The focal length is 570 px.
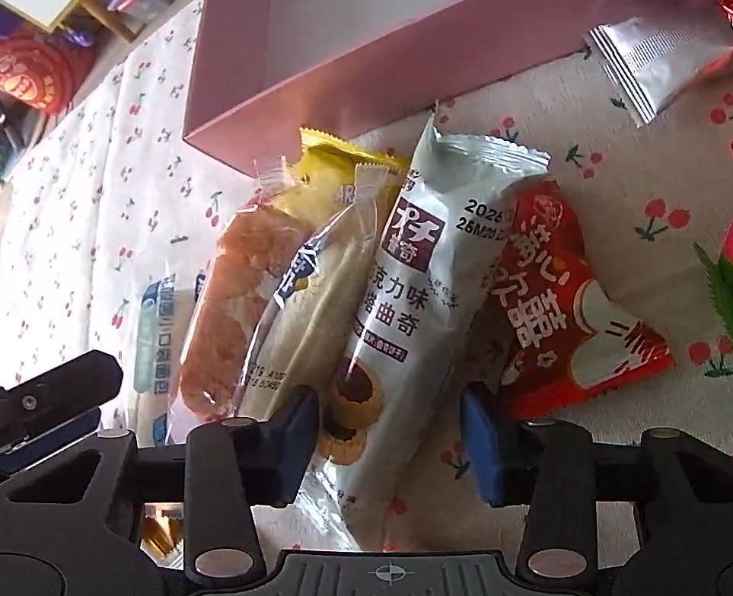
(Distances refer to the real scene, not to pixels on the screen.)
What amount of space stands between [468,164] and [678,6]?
0.357 ft

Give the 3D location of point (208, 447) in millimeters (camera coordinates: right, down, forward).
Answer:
(-25, 24, 87)

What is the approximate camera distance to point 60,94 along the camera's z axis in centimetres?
128.1

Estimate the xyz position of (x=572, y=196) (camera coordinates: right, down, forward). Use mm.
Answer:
(66, -32, 172)

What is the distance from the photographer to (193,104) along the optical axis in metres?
0.226

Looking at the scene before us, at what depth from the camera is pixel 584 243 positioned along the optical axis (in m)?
0.166

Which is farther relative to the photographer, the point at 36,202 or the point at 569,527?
the point at 36,202

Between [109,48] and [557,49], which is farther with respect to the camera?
[109,48]

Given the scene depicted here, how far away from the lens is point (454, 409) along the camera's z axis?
0.575ft

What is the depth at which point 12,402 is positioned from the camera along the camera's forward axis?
0.458 feet

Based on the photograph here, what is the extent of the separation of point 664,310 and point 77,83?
1.528 metres

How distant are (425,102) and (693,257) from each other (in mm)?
117

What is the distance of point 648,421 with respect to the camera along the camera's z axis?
0.466 ft

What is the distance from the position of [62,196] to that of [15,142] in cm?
132.2

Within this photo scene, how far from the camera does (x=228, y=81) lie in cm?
24.7

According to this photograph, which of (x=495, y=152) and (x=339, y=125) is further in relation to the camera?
(x=339, y=125)

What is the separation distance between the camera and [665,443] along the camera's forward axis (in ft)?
0.266

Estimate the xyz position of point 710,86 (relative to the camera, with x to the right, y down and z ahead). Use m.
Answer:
(0.112, -0.068, 0.152)

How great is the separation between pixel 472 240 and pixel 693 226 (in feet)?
0.258

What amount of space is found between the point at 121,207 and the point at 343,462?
260 mm

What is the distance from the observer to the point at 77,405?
0.506 feet

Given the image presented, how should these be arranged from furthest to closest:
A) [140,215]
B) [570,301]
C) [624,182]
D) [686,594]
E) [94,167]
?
[94,167] → [140,215] → [624,182] → [570,301] → [686,594]

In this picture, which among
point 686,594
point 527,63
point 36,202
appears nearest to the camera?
point 686,594
